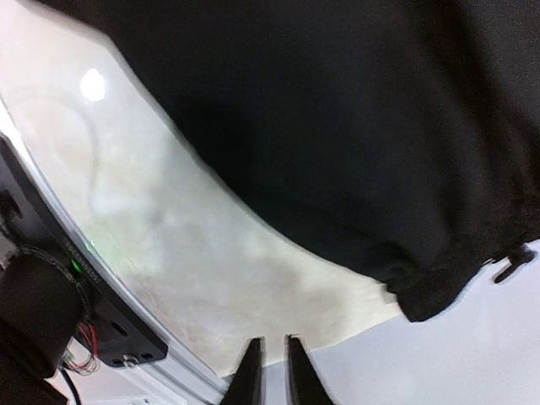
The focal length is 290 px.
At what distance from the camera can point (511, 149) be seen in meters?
0.118

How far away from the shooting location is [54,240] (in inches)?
5.51

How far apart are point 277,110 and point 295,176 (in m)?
0.030

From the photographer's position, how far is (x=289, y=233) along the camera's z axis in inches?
5.77

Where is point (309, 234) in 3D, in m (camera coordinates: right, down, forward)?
(0.019, 0.017, 0.145)

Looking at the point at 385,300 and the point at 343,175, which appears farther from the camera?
the point at 385,300

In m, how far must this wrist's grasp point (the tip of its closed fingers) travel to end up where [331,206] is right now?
0.070

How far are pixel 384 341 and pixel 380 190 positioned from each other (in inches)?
6.29

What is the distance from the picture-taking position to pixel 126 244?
152 mm

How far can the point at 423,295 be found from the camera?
0.152m

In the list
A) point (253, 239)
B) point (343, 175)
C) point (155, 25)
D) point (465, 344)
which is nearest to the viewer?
point (155, 25)

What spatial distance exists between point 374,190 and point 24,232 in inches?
8.16

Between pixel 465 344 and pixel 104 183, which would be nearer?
pixel 104 183

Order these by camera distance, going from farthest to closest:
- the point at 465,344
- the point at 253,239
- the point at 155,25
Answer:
the point at 465,344, the point at 253,239, the point at 155,25

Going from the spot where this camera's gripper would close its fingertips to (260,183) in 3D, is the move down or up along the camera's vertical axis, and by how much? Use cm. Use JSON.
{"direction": "up", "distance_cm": 6.1}

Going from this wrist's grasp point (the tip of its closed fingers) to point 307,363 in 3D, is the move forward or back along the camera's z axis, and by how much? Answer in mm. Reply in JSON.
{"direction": "back", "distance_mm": 20}

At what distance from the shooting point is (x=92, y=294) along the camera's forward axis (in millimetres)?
158

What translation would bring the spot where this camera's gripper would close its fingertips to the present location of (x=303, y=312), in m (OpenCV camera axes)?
(0.021, 0.024, 0.095)

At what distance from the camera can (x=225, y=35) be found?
0.098m

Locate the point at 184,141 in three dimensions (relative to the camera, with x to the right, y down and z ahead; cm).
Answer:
(-4.1, -2.8, 13.0)

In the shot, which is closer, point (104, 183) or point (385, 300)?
point (104, 183)

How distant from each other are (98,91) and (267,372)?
253mm

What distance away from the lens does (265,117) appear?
11.4 centimetres

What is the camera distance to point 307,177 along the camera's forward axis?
0.416ft

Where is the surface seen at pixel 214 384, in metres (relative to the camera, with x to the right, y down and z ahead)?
(-0.052, 0.168, 0.225)

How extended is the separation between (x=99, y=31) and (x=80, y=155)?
0.064 m

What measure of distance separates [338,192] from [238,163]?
4.7 centimetres
